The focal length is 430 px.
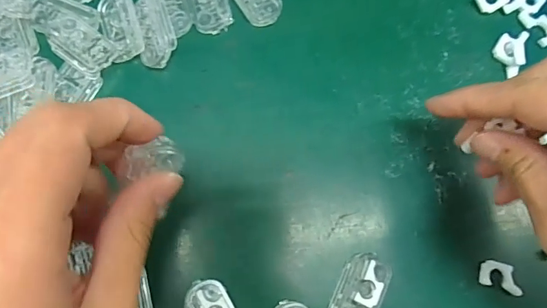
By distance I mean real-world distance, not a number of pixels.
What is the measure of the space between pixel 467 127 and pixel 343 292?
0.311 feet

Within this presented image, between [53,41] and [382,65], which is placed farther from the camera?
[382,65]

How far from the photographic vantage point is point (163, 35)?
0.215 m

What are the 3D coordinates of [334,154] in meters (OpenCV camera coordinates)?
(0.032, 0.001, 0.231)

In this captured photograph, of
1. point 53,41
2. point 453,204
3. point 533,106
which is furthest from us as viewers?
point 453,204

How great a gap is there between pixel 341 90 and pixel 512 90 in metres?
0.085

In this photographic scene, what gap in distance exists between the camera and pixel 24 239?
9.7 centimetres

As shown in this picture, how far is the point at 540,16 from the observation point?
0.258 meters

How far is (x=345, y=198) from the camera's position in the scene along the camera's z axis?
0.744ft

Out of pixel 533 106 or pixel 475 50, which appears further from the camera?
pixel 475 50

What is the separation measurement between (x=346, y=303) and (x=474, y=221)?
0.263 ft

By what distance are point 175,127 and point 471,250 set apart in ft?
0.539

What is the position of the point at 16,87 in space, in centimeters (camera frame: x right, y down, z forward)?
(-12.6, -3.3, 19.9)

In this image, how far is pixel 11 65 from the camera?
203mm

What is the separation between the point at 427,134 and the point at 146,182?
0.160m

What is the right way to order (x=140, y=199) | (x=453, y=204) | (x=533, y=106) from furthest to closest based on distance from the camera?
(x=453, y=204) > (x=533, y=106) > (x=140, y=199)

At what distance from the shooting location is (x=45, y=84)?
0.208 m

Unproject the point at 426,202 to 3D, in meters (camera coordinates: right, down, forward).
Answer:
(0.079, 0.026, 0.233)

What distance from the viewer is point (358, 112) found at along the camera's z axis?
23.7 cm

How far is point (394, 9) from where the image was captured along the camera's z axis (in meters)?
0.254

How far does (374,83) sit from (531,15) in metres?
0.097

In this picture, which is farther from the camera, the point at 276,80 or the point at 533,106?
the point at 276,80

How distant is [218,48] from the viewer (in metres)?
0.235
